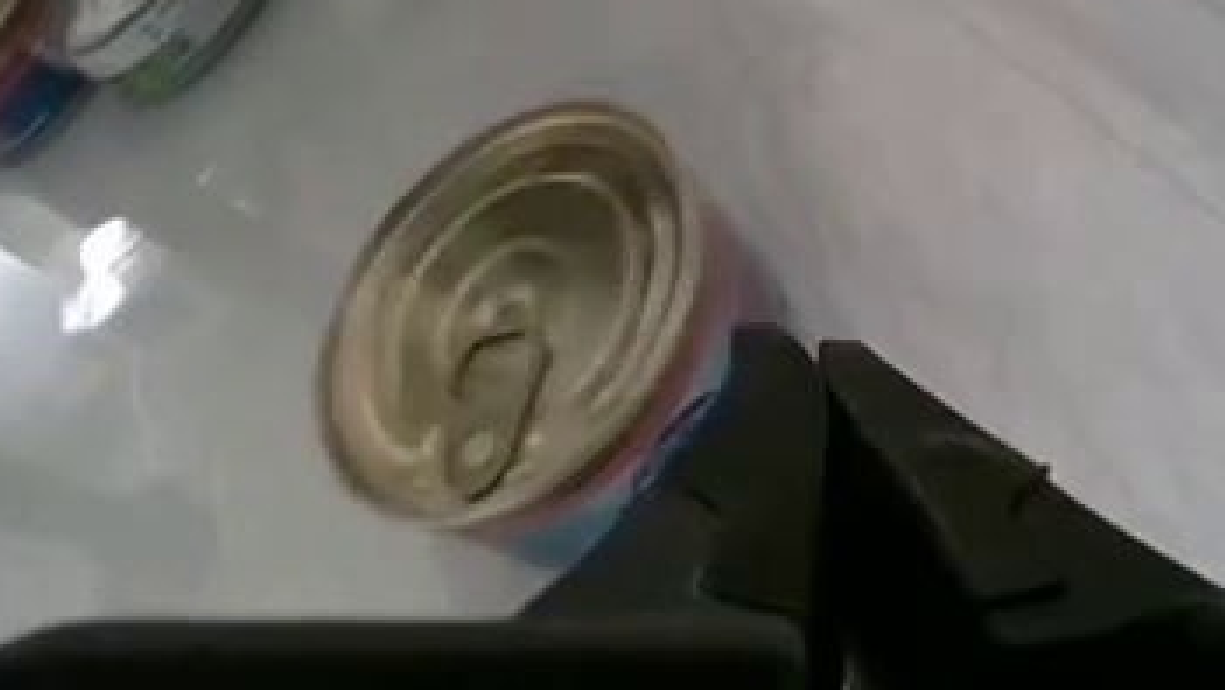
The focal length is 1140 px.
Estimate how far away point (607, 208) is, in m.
0.21
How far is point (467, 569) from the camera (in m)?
0.24
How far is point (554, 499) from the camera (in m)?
0.18
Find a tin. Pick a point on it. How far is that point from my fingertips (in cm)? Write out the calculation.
Where the fingertips would meet: at (814, 378), depth ≈ 10.9 cm
Tin: at (526, 359), depth ≈ 20.3 cm
Forward = object depth - fingertip depth = 20.3 - 10.9 = 9.4 cm
Right of the fingertips ≈ -4.2 cm
Down from the fingertips ≈ 1.3 cm
Straight-line distance = √(forward² + right² + down²) = √(9.4² + (-4.2)² + 1.3²) = 10.4 cm
